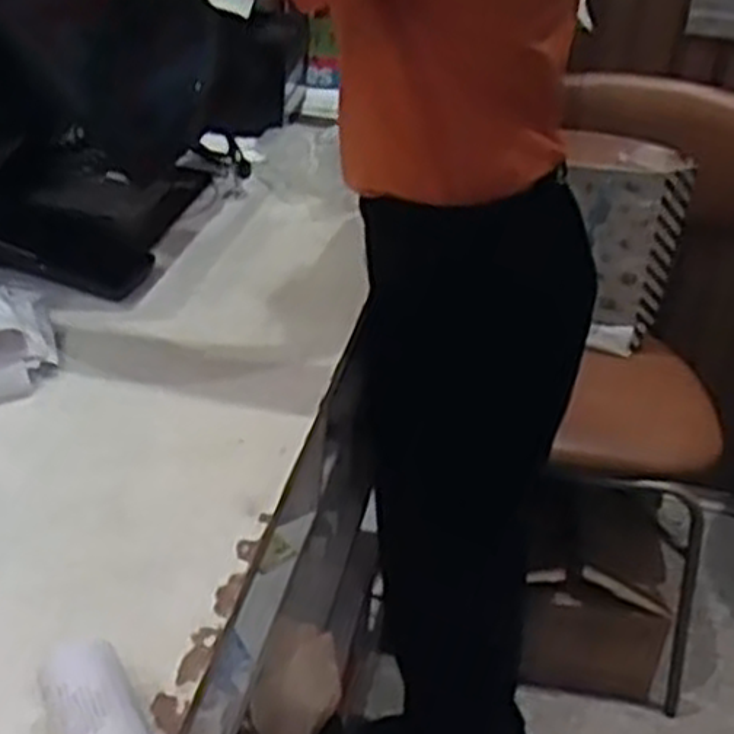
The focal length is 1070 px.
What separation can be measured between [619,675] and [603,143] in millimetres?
834

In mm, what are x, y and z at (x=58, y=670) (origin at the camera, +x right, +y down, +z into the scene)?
(-162, 160, 552)

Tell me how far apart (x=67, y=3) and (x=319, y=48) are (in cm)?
32.8

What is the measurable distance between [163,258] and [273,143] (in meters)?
0.250

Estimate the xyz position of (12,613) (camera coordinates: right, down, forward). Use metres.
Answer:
(-0.217, 0.151, 0.637)

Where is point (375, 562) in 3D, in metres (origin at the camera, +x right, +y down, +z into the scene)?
(0.009, 0.283, 1.563)

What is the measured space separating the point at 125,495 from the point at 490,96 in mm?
450

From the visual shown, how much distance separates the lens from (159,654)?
636 mm

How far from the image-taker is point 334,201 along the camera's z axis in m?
1.152

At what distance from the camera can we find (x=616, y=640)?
5.647ft

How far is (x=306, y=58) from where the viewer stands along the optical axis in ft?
4.478

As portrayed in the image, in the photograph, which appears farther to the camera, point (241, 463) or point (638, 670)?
point (638, 670)

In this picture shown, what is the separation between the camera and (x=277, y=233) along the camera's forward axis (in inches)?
43.37

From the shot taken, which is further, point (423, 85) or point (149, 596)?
point (423, 85)

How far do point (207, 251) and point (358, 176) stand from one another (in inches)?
7.46

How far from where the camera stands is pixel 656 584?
1.713 meters

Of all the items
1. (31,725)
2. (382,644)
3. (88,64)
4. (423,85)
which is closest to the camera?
(31,725)

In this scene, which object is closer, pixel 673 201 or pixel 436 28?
pixel 436 28

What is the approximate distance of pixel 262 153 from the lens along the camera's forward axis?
1218 millimetres

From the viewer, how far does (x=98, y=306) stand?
0.945 m

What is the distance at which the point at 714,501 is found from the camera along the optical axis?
217.1 centimetres

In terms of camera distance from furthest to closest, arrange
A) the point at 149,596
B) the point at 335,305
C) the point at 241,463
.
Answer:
the point at 335,305 → the point at 241,463 → the point at 149,596

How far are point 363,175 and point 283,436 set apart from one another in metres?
0.279
